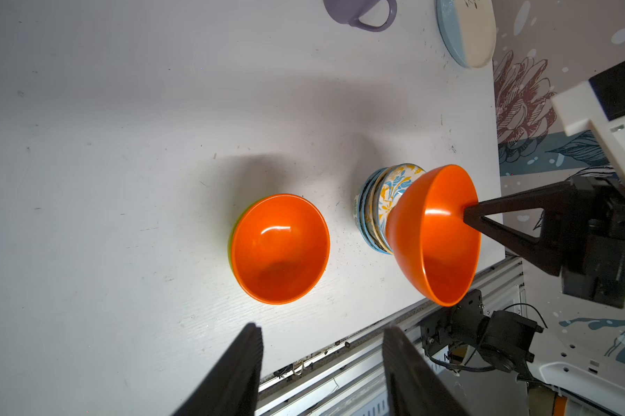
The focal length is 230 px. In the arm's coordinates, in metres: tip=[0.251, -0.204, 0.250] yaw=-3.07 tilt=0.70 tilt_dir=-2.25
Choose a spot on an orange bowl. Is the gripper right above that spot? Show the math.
Orange bowl: pixel (279, 254)
Going straight down, the gripper lands at: (242, 256)
Gap right in the image ~ 0.051 m
Gap up in the image ~ -0.008 m
Image right, in the arm's axes = (cos(yaw), sin(yaw)) = (cos(-3.07), sin(-3.07)) = (-0.997, -0.072)
Image up, in the arm's axes = (-sin(yaw), cos(yaw)) = (0.072, -0.997)
Move = gap right * image right + gap up * image up = 0.051 * (-0.997, -0.072) + (-0.008) * (0.072, -0.997) = (-0.051, 0.004) m
Target = tip + move = (0.251, -0.204) + (-0.051, 0.004) = (0.200, -0.200) m
Distance to move = sqrt((-0.051)**2 + 0.004**2) = 0.051 m
Lined up (within 0.02 m)? 0.051 >= 0.02, so no
